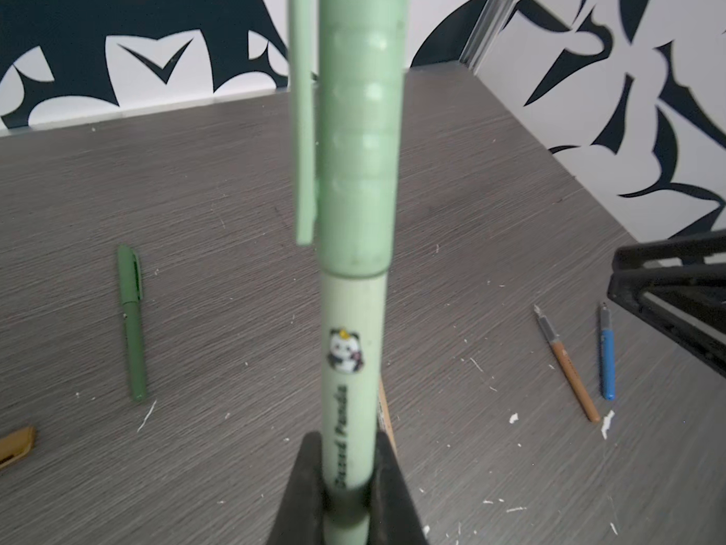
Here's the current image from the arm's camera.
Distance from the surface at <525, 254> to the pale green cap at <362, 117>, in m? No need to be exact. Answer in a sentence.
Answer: The surface at <525, 254> lies at a distance from the pale green cap at <362, 117> of about 0.49 metres.
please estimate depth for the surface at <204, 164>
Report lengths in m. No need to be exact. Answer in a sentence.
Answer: The distance from the camera to the surface at <204, 164> is 0.41 metres.
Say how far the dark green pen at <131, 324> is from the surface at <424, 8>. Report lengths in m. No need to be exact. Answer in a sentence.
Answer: The distance separating the dark green pen at <131, 324> and the surface at <424, 8> is roughly 0.63 metres.
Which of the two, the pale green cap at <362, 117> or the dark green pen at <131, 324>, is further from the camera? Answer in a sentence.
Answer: Out of the pale green cap at <362, 117> and the dark green pen at <131, 324>, the one further from the camera is the dark green pen.
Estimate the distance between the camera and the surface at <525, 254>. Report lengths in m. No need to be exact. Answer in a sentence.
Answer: In camera coordinates, the surface at <525, 254> has a depth of 0.49 metres.
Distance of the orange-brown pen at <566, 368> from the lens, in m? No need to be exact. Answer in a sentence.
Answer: From where the picture was taken, the orange-brown pen at <566, 368> is about 0.41 metres away.
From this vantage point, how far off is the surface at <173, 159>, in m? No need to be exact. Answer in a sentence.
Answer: The camera is separated from the surface at <173, 159> by 0.40 metres.
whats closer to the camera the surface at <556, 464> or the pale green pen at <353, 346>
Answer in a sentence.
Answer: Looking at the surface at <556, 464> and the pale green pen at <353, 346>, the camera sits closer to the pale green pen at <353, 346>.
